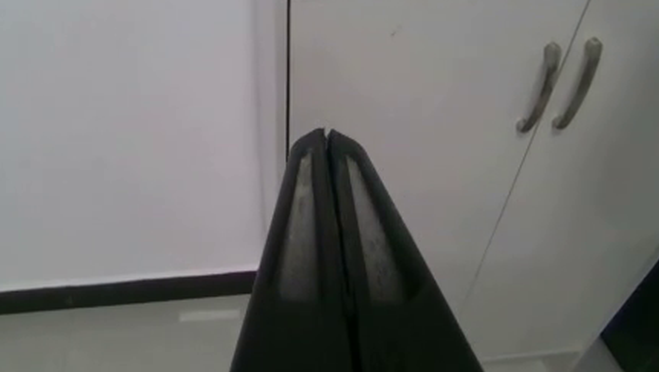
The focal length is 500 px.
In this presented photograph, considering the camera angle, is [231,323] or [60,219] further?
[231,323]

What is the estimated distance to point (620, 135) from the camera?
595mm

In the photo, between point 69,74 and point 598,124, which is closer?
point 598,124

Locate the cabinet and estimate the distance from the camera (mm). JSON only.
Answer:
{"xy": [412, 117], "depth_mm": 510}

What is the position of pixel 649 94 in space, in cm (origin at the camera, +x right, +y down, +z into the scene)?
(34.2, -9.9, 56.1)

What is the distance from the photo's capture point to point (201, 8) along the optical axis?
2.272 ft

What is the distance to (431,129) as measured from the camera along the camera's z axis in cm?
52.7

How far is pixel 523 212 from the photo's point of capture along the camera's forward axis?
65.5 centimetres

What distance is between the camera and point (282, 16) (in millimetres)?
401

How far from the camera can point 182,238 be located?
989 millimetres

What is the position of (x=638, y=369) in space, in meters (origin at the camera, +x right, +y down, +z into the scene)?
(0.621, 0.371, 1.070)

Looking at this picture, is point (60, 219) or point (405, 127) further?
point (60, 219)

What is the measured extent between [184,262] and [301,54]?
728 mm

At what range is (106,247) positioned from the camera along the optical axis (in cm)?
96.3

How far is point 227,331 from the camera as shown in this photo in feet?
3.505

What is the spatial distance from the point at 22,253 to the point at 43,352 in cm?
22.1

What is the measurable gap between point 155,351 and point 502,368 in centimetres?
72.0

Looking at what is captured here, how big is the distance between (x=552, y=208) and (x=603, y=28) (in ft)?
0.823
